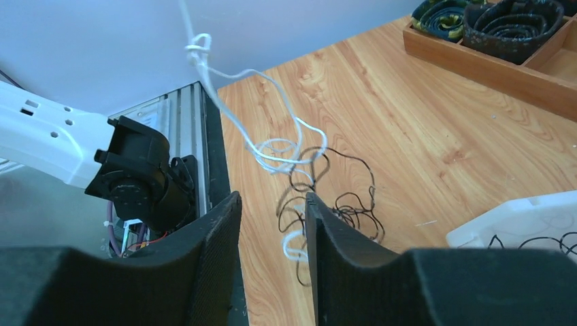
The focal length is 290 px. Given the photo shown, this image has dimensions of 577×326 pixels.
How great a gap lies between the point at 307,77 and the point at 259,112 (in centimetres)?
10.9

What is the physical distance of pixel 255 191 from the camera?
40.0cm

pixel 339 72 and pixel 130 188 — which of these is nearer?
pixel 130 188

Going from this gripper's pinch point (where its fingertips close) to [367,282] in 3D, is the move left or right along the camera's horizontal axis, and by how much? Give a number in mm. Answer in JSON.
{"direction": "right", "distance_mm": 19}

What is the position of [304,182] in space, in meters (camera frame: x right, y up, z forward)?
(0.025, -0.028, 0.388)

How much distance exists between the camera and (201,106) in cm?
56.8

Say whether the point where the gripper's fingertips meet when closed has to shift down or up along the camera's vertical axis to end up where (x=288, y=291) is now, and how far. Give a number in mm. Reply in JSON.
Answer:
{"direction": "down", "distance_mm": 119}

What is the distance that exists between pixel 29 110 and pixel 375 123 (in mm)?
385

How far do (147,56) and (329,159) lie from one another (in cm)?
40.5

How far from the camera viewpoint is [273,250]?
341mm

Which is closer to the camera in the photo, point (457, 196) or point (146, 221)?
point (457, 196)

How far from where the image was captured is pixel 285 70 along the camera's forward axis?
0.552m

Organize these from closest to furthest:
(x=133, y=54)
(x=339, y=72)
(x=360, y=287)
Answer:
(x=360, y=287), (x=339, y=72), (x=133, y=54)

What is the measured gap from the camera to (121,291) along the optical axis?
4.5 cm

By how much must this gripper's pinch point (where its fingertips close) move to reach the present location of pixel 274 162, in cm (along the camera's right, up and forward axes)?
(-1.0, 1.8, 27.6)

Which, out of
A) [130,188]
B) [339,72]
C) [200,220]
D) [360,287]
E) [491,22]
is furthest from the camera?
[339,72]

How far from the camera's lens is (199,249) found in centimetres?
7.7

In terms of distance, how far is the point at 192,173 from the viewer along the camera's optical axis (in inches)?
17.44

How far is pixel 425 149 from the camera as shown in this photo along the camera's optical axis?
367 mm

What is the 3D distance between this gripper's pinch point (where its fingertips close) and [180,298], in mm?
90

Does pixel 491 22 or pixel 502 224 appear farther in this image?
pixel 491 22

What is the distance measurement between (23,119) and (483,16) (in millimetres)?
520

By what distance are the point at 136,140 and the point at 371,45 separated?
1.383 ft

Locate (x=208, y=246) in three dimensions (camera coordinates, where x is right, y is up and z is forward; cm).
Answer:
(-2.2, -2.4, 8.3)

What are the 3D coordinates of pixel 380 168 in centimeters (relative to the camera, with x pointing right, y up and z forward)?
(11.9, -0.9, 36.8)

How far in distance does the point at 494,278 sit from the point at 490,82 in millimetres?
451

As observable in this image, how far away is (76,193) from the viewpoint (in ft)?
1.638
